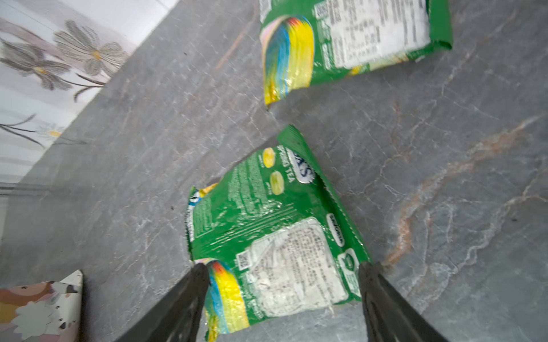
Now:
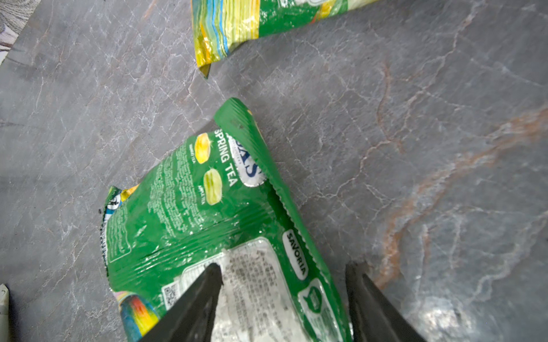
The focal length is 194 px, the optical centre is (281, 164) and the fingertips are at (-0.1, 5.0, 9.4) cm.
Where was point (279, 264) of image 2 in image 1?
[324, 235]
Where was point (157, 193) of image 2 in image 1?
[234, 187]
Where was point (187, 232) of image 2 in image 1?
[256, 214]
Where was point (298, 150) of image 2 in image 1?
[334, 161]
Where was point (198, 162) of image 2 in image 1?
[266, 167]
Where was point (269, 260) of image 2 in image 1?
[317, 233]
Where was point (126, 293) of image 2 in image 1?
[208, 259]
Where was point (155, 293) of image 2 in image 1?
[231, 258]
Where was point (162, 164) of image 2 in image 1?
[237, 169]
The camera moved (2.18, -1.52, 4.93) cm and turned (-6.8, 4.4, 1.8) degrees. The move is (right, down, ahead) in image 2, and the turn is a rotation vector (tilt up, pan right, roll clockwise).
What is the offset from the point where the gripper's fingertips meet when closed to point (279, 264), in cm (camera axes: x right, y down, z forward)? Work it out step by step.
In image 1: (324, 235)
Lens distortion: small
Corrected for the turn = (324, 235) rotated by (6.8, -4.4, -1.8) degrees = (309, 208)
Disparity in y = 208 - 264 = -56 px
Pixels from centre = 208 - 164 = 44 px
Depth = (focal length * move down - pixels from centre * move ahead) / disparity = (194 * (-1.52) - 44 * 4.93) / (-56) = (-294.88 - 216.92) / (-56) = -511.8 / (-56) = 9.1 cm
Right of the camera ≈ -0.1 cm
Down from the camera ≈ 4.4 cm
From the fingertips = (right, down, depth) - fingertips = (-0.1, 4.4, 9.1) - (-0.1, 5.0, 9.4) = (0.0, -0.6, -0.3) cm
Is that point where the fingertips would close? yes
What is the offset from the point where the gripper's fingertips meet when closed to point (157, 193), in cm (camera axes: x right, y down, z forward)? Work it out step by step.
In image 1: (234, 187)
Lens distortion: small
Corrected for the turn = (234, 187) rotated by (6.8, -4.4, -1.8) degrees = (219, 166)
Disparity in x = 219 - 157 = 62 px
Pixels from centre = 219 - 281 = -62 px
Depth = (focal length * move right - pixels from centre * move ahead) / disparity = (194 * 2.18 - (-62) * 4.93) / 62 = (422.92 - (-305.66)) / 62 = 728.58 / 62 = 11.8 cm
Right of the camera = (x - centre x) * depth / focal length = (157 - 281) * 11.8 / 194 = -7.5 cm
Down from the camera = (y - centre y) * depth / focal length = (193 - 164) * 11.8 / 194 = 1.8 cm
From the fingertips = (right, down, depth) - fingertips = (-7.5, 1.8, 11.8) - (-0.1, 5.0, 9.4) = (-7.4, -3.2, 2.4) cm
Is that point where the fingertips would close? no
